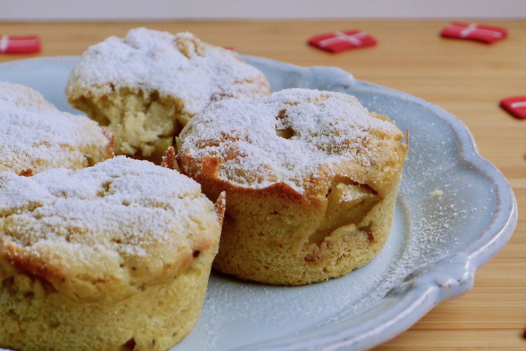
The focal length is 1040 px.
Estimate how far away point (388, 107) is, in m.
0.389
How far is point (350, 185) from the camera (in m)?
0.300
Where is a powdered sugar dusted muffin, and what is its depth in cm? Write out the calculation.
Location: (296, 182)
Endpoints: (178, 145), (392, 212)
Size in pixels = √((392 − 178)² + (212 − 145)²) = 224 px
Real size ≈ 6.6 cm
Depth = focal length × real size / size in pixels = 1040 × 6.6 / 224 = 30.6 cm
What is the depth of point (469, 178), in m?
0.341
